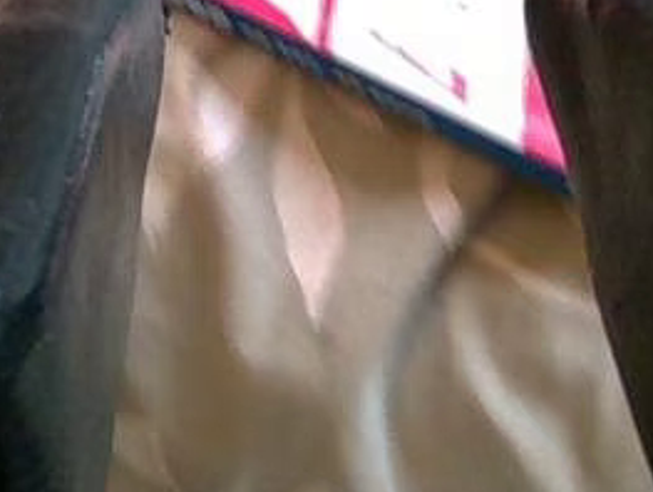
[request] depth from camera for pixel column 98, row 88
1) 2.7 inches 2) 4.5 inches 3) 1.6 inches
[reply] 1
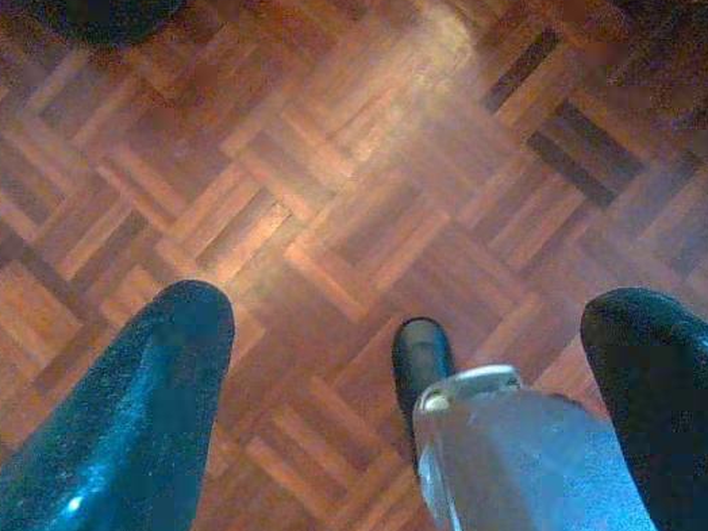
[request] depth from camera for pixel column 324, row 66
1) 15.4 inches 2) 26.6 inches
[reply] 2
